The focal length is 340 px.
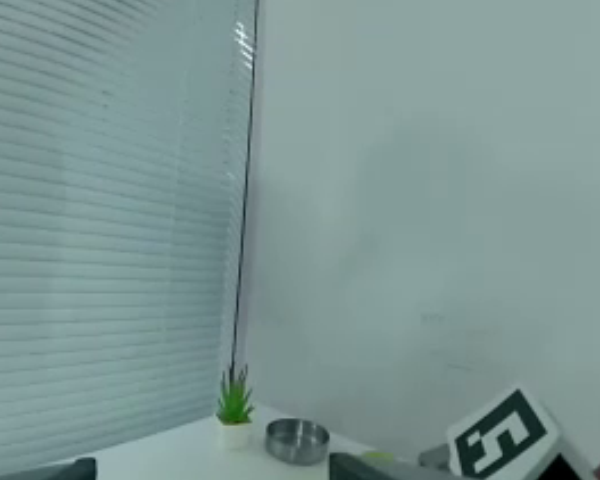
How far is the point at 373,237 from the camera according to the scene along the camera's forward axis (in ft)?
2.008

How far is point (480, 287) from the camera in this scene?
56.1 cm

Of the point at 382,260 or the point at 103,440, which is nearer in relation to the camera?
the point at 103,440

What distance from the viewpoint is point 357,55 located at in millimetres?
672

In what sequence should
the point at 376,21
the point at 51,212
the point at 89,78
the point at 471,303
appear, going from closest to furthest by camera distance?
the point at 51,212
the point at 89,78
the point at 471,303
the point at 376,21

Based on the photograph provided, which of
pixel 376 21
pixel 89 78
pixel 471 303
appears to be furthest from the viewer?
pixel 376 21

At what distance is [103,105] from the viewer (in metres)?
0.455

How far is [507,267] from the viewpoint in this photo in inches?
21.83

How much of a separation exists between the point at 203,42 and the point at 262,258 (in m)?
0.450

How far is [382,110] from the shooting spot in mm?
639

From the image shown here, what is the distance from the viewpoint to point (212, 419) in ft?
1.788

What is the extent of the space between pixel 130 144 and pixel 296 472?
1.824ft

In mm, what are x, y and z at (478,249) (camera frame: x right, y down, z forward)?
(298, 10, 571)

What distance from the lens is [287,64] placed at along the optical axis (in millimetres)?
732

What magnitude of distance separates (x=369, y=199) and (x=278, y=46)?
0.419 m

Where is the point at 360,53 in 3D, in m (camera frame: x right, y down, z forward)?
(0.130, -0.370, 0.672)

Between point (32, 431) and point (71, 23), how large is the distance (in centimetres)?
61.3

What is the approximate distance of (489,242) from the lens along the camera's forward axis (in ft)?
1.862

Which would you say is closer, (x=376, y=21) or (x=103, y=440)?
(x=103, y=440)

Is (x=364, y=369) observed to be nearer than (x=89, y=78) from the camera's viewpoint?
No

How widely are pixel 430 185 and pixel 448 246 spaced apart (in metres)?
0.107

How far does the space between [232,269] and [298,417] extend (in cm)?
32.3

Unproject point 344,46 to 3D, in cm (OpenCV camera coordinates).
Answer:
(10.2, -39.4, 68.6)
